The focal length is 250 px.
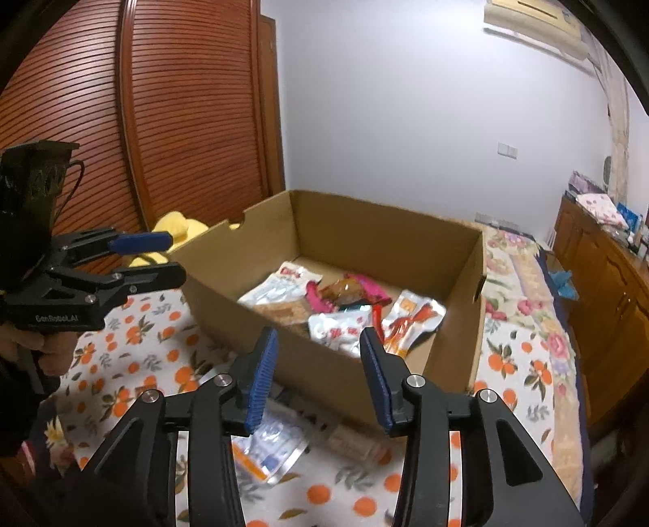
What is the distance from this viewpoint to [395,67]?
133.6cm

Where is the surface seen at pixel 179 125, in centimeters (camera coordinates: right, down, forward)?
(-51.7, -53.6, 71.3)

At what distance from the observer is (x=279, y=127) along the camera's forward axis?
1980mm

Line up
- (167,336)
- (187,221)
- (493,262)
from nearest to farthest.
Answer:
1. (167,336)
2. (187,221)
3. (493,262)

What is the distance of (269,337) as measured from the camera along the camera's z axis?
10.7 cm

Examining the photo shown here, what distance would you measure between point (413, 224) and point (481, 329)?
0.197m

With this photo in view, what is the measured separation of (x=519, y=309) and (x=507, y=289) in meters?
0.113

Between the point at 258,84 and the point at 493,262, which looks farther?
the point at 258,84

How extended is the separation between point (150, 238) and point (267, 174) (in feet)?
3.893

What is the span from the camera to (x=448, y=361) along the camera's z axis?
0.584ft

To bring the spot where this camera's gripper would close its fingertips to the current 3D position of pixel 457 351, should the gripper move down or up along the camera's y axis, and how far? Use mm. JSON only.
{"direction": "down", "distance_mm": 29}

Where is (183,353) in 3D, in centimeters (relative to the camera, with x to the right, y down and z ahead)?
(-17.3, 10.9, 27.5)

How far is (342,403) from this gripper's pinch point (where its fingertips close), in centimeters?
9.5

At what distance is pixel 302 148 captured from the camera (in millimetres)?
2073

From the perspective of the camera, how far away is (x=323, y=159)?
2052 millimetres

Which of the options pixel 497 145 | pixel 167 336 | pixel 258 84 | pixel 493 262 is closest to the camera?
pixel 167 336

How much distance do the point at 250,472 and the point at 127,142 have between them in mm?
909

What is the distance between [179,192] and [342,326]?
2.796 ft

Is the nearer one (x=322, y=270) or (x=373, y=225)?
(x=373, y=225)

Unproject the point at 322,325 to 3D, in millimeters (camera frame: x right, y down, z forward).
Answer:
(5, 66, 285)

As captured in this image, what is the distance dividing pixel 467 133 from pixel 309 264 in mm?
1764

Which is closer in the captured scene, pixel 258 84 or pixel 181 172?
pixel 181 172

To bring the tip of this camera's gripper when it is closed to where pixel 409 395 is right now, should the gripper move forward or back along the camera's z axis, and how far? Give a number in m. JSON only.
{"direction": "back", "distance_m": 0.056}

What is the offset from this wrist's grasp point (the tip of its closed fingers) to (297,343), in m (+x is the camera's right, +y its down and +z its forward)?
(-0.015, 0.013, 0.031)

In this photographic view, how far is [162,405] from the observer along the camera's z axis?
61 millimetres

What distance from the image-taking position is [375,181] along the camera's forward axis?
196.2 centimetres

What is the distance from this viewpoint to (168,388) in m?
0.231
